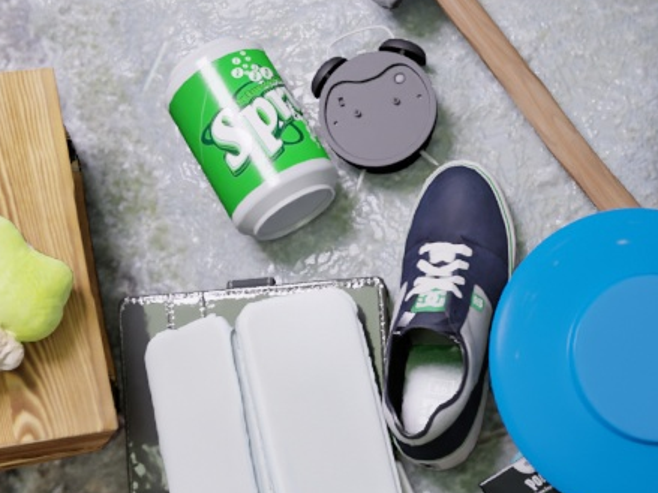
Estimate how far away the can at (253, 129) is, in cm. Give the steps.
Opposite edges: (197, 51), (304, 226)
Actual size ~ 15.5 cm
Size in pixels = sqrt((304 - 197)**2 + (226 - 51)**2) = 205 px
Focal length ~ 1380 px
Distance = focal length * actual size / size in pixels = 1380 * 15.5 / 205 = 104.3 cm
